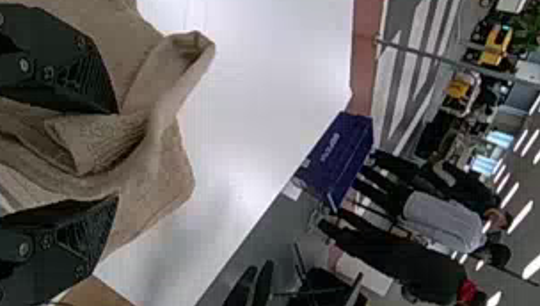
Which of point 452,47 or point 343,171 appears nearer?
point 343,171

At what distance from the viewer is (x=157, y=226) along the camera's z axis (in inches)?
18.45

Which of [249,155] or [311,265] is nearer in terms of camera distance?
[249,155]

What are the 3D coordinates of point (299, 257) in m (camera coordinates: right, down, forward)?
(0.310, 1.126, 4.177)

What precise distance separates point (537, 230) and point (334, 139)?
5410mm

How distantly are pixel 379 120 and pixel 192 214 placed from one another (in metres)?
4.482

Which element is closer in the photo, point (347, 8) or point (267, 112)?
point (267, 112)

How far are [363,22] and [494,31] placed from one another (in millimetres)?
5471

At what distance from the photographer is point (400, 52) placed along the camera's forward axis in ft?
14.037

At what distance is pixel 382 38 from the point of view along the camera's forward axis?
11.667 feet

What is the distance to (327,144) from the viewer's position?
7.581ft

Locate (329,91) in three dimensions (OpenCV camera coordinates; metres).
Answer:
(0.116, -0.121, 0.767)

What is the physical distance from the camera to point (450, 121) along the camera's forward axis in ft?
26.391

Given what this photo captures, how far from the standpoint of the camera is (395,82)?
15.206 feet

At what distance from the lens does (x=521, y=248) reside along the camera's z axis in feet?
20.522

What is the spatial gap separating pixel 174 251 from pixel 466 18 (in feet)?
23.943

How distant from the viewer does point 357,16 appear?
304.1cm
